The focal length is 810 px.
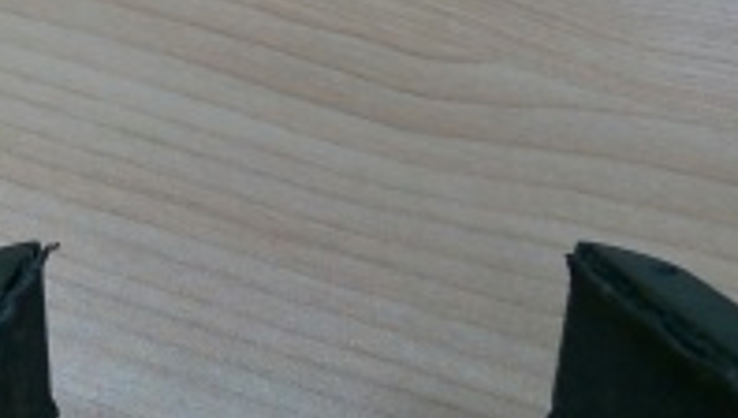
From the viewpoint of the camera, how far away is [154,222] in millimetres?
133

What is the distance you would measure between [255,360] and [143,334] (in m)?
0.018

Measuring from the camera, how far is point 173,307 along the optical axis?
0.125 m

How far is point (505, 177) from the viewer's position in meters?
0.150

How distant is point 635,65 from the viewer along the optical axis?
0.170 metres

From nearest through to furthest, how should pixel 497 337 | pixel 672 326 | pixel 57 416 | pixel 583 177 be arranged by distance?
pixel 672 326, pixel 57 416, pixel 497 337, pixel 583 177

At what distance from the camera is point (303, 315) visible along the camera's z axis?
12.8cm

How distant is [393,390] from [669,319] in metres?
0.051

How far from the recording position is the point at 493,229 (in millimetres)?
143

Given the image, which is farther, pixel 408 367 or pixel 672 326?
pixel 408 367

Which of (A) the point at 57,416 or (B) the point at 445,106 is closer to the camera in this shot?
(A) the point at 57,416

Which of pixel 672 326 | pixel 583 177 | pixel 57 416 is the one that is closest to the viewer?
pixel 672 326

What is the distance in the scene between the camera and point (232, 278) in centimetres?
13.0

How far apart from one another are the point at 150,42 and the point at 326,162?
4.3 centimetres

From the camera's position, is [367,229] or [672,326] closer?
[672,326]

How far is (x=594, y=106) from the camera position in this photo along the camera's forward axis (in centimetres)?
16.2

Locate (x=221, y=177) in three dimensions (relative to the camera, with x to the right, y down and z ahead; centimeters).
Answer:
(-2.6, -0.6, 14.0)

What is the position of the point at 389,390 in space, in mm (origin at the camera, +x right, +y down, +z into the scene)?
(3, 27, 124)

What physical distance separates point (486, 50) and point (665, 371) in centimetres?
9.7

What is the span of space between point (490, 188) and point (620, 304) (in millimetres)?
62

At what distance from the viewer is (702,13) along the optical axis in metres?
0.181

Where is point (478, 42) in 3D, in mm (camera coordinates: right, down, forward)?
(21, -33, 167)

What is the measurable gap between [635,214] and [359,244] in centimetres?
4.9
